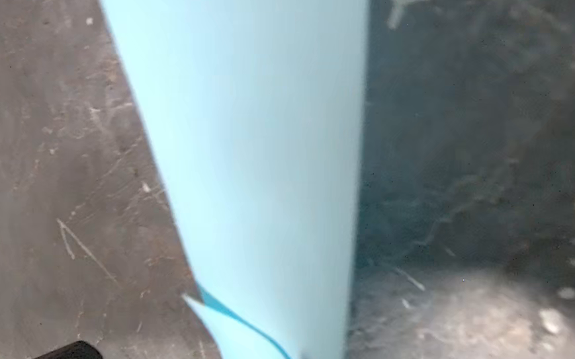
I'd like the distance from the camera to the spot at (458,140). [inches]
3.8 in
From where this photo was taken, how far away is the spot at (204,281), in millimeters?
185 mm
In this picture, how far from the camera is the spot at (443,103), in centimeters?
9.6 cm
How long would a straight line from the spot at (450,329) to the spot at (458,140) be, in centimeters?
4.7 cm
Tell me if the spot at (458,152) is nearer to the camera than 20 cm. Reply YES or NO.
YES
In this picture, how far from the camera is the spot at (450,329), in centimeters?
11.2 cm
